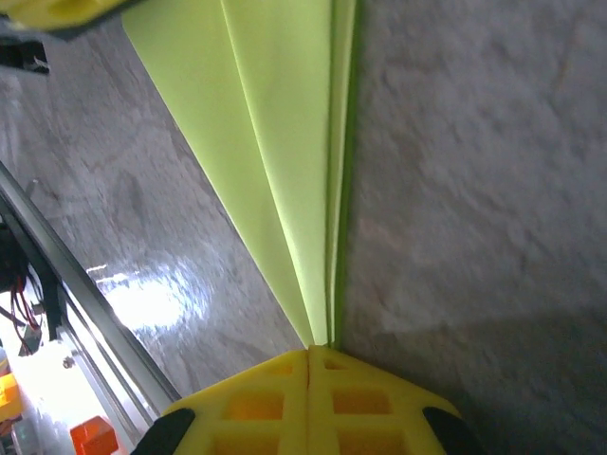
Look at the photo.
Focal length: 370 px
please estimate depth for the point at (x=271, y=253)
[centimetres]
Roughly 9.6 centimetres.

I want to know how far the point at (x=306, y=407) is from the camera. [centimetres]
It's 6.4 centimetres away.

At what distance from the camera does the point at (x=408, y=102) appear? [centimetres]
About 6.5 centimetres from the camera.

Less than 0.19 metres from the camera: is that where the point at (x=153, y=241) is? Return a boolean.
True

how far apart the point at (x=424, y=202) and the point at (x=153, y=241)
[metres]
approx 0.117 metres

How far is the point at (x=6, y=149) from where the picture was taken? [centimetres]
Around 31.6 centimetres.

